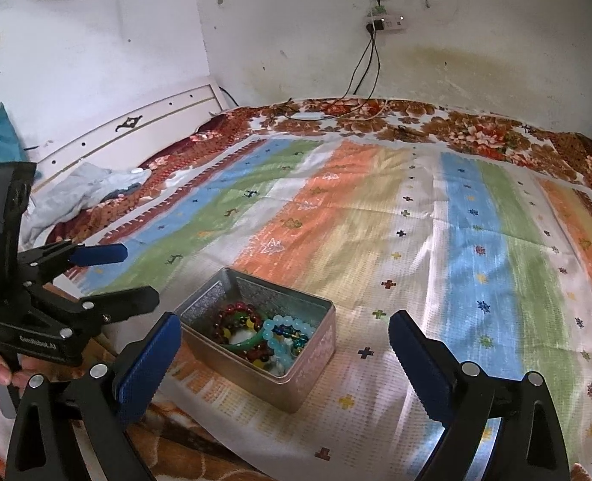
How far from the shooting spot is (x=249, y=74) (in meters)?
1.194

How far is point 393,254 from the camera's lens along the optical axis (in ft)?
1.234

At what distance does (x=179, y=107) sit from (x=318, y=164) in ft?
2.949

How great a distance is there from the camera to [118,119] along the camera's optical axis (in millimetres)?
850

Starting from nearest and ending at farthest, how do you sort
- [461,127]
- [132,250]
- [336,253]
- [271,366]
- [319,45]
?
[271,366] < [336,253] < [132,250] < [461,127] < [319,45]

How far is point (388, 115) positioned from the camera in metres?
0.942

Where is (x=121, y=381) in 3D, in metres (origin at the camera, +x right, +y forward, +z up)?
(-0.052, 0.058, -0.043)

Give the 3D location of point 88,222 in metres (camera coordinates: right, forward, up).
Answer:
(-0.572, 0.561, 0.052)

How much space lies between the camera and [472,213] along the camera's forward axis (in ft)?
1.409

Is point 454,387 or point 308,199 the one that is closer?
point 454,387

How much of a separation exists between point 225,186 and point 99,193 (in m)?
0.461

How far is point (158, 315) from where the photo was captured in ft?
1.040

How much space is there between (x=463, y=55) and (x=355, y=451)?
1267 millimetres

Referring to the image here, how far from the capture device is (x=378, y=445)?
167mm

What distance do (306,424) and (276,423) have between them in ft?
0.093

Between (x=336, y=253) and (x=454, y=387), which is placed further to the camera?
(x=336, y=253)

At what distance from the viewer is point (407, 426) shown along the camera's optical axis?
0.574ft

